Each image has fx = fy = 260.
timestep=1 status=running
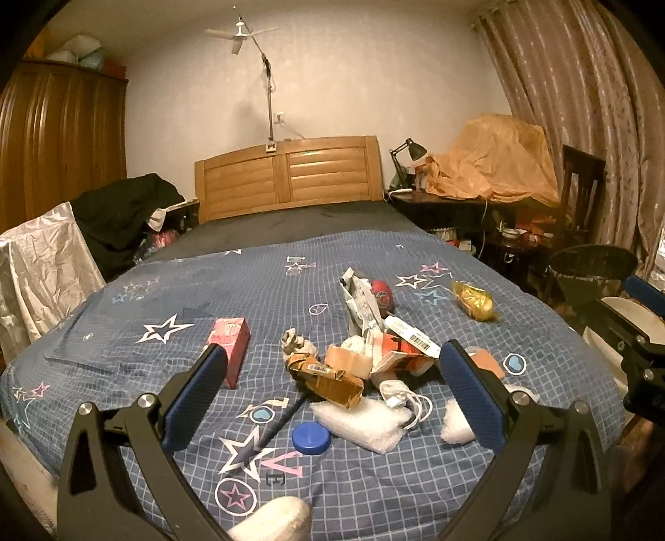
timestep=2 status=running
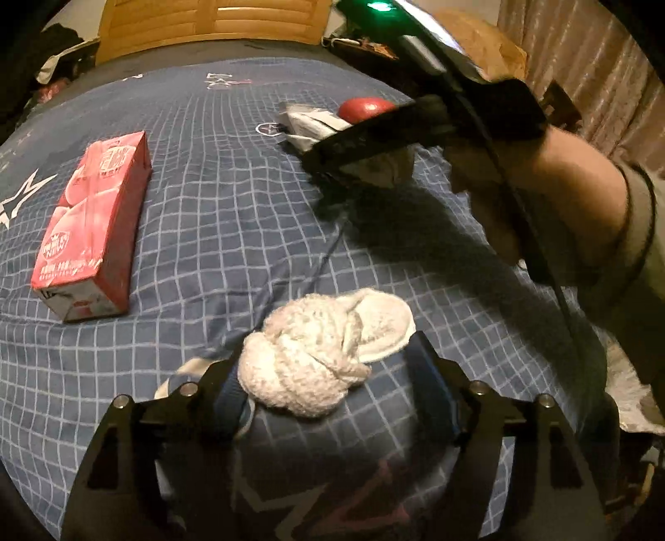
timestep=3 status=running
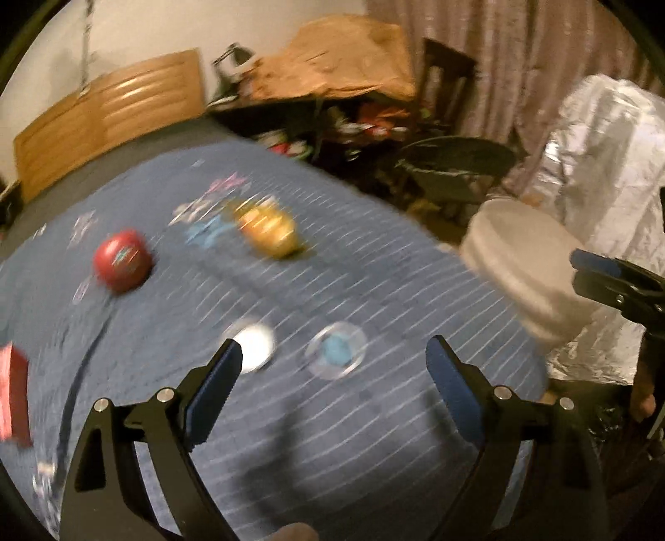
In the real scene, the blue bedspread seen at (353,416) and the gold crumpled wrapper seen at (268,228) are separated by 7.2 inches, point to point.
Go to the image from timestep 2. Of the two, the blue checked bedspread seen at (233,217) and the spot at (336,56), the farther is the spot at (336,56).
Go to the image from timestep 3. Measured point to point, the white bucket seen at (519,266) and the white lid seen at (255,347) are 10.5 inches apart.
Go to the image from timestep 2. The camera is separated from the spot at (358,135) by 4.3 inches.
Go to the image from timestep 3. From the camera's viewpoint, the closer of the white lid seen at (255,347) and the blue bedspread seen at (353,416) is the blue bedspread.
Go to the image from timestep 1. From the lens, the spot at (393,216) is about 53.3 inches away.
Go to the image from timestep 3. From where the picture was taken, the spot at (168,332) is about 7.3 inches away.
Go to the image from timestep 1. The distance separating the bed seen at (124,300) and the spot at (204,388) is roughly 31.9 inches.
